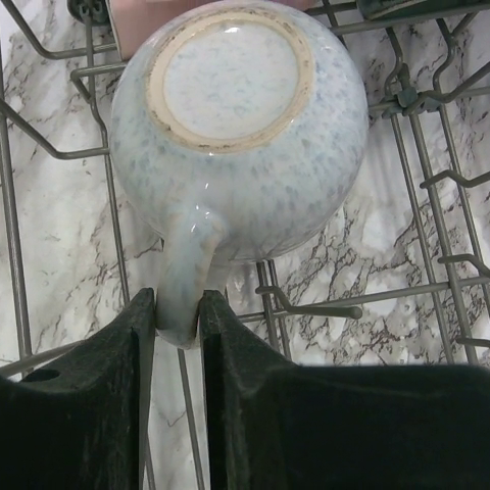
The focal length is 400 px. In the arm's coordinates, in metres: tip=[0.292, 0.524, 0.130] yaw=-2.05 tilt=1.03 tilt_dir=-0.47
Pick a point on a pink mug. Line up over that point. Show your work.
Pink mug: at (137, 19)
Where the gripper would land: (178, 296)
Offset right in the image: about -0.018 m
Offset up in the image: about 0.117 m
Image right, in the arm's axes = (cos(yaw), sin(yaw)) = (cos(-2.05), sin(-2.05)) = (-0.461, -0.887)
Image up, in the arm's axes = (-sin(yaw), cos(yaw)) = (0.887, -0.461)
Move = offset right * image right + offset up * image up = -0.018 * (-0.461, -0.887) + 0.117 * (0.887, -0.461) = (0.112, -0.038) m
Target = tip + move = (0.292, 0.524) + (0.112, -0.038) = (0.404, 0.486) m
Length of the move = sqrt(0.112^2 + (-0.038)^2) = 0.118 m
Lined up before moving (within 0.02 m)? 0.118 >= 0.02, so no
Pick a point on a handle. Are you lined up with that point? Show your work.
Handle: at (196, 230)
Where the gripper would land: (178, 296)
Offset right in the image: about 0.007 m
Offset up in the image: about 0.019 m
Image right, in the arm's axes = (cos(yaw), sin(yaw)) = (cos(-2.05), sin(-2.05)) = (-0.461, -0.887)
Image up, in the arm's axes = (-sin(yaw), cos(yaw)) = (0.887, -0.461)
Move = offset right * image right + offset up * image up = 0.007 * (-0.461, -0.887) + 0.019 * (0.887, -0.461) = (0.014, -0.015) m
Target = tip + move = (0.292, 0.524) + (0.014, -0.015) = (0.306, 0.509) m
Length of the move = sqrt(0.014^2 + (-0.015)^2) = 0.021 m
Lined up (within 0.02 m)? 0.021 >= 0.02, so no
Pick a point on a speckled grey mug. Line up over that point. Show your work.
Speckled grey mug: at (239, 127)
Where the gripper would land: (178, 296)
Offset right in the image: about 0.019 m
Offset up in the image: about 0.050 m
Image right, in the arm's axes = (cos(yaw), sin(yaw)) = (cos(-2.05), sin(-2.05)) = (-0.461, -0.887)
Image up, in the arm's axes = (-sin(yaw), cos(yaw)) = (0.887, -0.461)
Move = offset right * image right + offset up * image up = 0.019 * (-0.461, -0.887) + 0.050 * (0.887, -0.461) = (0.036, -0.040) m
Target = tip + move = (0.292, 0.524) + (0.036, -0.040) = (0.328, 0.484) m
Length of the move = sqrt(0.036^2 + (-0.040)^2) = 0.054 m
Lined up before moving (within 0.02 m)? 0.054 >= 0.02, so no
